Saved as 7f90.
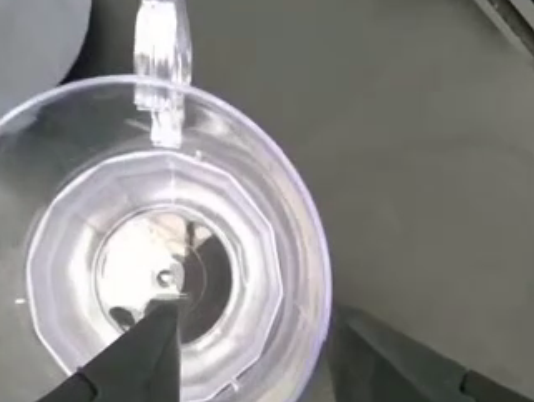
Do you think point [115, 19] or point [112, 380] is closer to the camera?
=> point [112, 380]
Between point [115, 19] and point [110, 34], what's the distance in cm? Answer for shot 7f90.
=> 0.6 cm
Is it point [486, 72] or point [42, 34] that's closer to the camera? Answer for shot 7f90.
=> point [42, 34]
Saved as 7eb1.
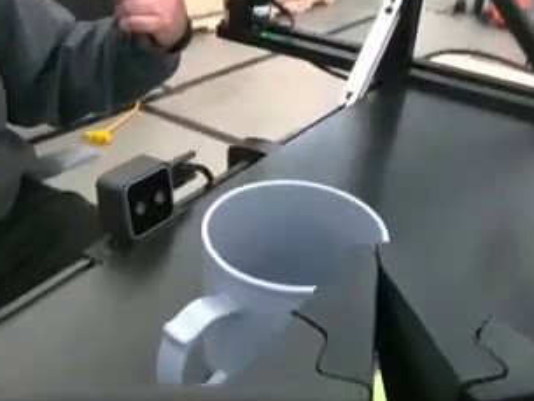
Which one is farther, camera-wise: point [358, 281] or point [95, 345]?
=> point [95, 345]
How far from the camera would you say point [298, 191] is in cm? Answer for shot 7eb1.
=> 30.4 cm
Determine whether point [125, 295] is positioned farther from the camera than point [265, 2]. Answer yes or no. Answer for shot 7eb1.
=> no
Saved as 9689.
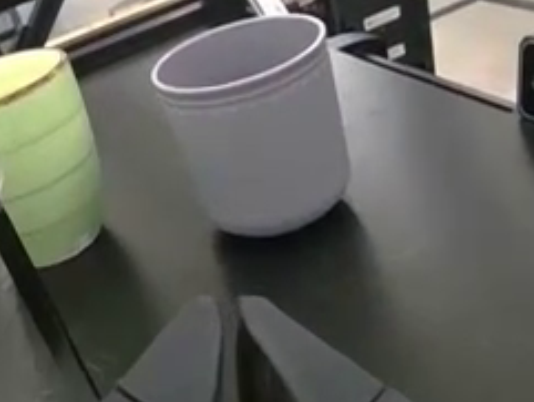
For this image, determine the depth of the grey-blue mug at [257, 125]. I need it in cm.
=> 32.7 cm
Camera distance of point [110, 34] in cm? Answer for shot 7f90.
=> 19.1 cm
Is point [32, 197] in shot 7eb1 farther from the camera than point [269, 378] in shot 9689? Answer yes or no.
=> yes
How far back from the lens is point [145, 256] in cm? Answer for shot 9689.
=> 37.9 cm
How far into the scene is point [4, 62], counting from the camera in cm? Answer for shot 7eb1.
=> 79.8 cm
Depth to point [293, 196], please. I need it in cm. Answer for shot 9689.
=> 35.4 cm
